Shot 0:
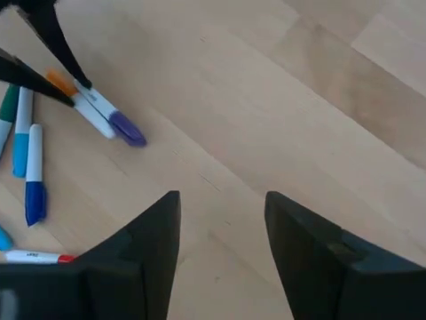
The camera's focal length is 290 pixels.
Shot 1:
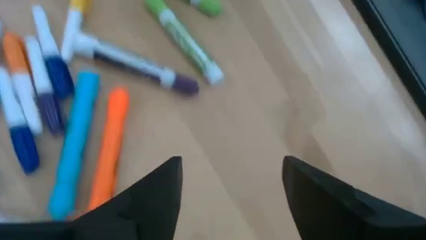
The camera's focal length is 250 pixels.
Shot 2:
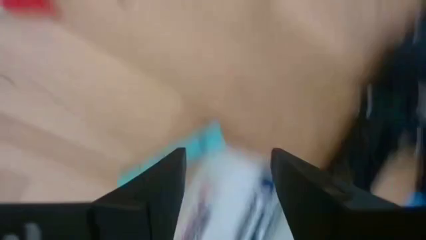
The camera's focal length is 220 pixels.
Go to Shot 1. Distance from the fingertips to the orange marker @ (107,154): 0.146 m.
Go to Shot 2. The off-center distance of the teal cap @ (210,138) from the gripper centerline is 0.012 m to the left.
